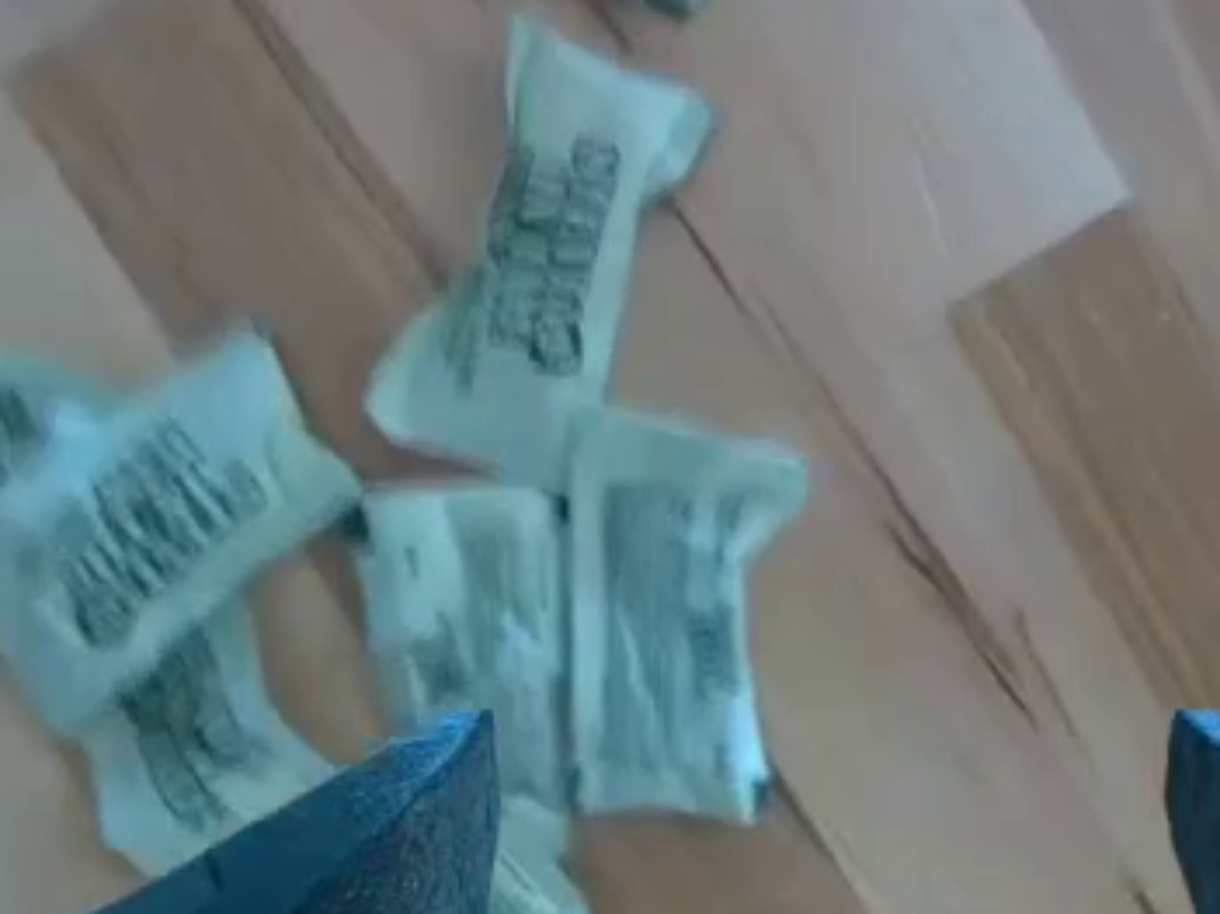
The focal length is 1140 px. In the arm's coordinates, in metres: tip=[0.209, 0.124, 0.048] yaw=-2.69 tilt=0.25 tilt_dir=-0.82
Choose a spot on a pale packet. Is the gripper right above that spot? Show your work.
Pale packet: pixel (457, 543)
Where the gripper would land: (839, 636)
Error right in the picture ~ -0.057 m
Error up in the picture ~ 0.013 m
Picture right, in the arm's axes = (cos(yaw), sin(yaw)) = (cos(-2.69), sin(-2.69)) = (-0.900, -0.436)
Picture up, in the arm's axes = (-sin(yaw), cos(yaw)) = (0.436, -0.900)
Move = error right * picture right + error up * picture up = -0.057 * (-0.900, -0.436) + 0.013 * (0.436, -0.900) = (0.057, 0.013) m
Goal = tip + move = (0.209, 0.124) + (0.057, 0.013) = (0.266, 0.137) m
Length of the move = sqrt(0.057**2 + 0.013**2) = 0.058 m
Lined up (within 0.02 m)? 0.058 >= 0.02, so no
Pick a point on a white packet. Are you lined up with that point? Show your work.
White packet: pixel (495, 366)
Where the gripper would land: (839, 636)
Error right in the picture ~ -0.051 m
Error up in the picture ~ 0.039 m
Picture right, in the arm's axes = (cos(yaw), sin(yaw)) = (cos(-2.69), sin(-2.69)) = (-0.900, -0.436)
Picture up, in the arm's axes = (-sin(yaw), cos(yaw)) = (0.436, -0.900)
Move = error right * picture right + error up * picture up = -0.051 * (-0.900, -0.436) + 0.039 * (0.436, -0.900) = (0.063, -0.013) m
Goal = tip + move = (0.209, 0.124) + (0.063, -0.013) = (0.272, 0.111) m
Length of the move = sqrt(0.063**2 + (-0.013)**2) = 0.064 m
Lined up (within 0.02 m)? 0.064 >= 0.02, so no
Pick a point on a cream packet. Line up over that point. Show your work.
Cream packet: pixel (161, 505)
Where the gripper would land: (839, 636)
Error right in the picture ~ -0.098 m
Error up in the picture ~ 0.020 m
Picture right, in the arm's axes = (cos(yaw), sin(yaw)) = (cos(-2.69), sin(-2.69)) = (-0.900, -0.436)
Picture up, in the arm's axes = (-sin(yaw), cos(yaw)) = (0.436, -0.900)
Move = error right * picture right + error up * picture up = -0.098 * (-0.900, -0.436) + 0.020 * (0.436, -0.900) = (0.097, 0.025) m
Goal = tip + move = (0.209, 0.124) + (0.097, 0.025) = (0.306, 0.149) m
Length of the move = sqrt(0.097**2 + 0.025**2) = 0.100 m
Lined up before the move (within 0.02 m)? 0.100 >= 0.02, so no
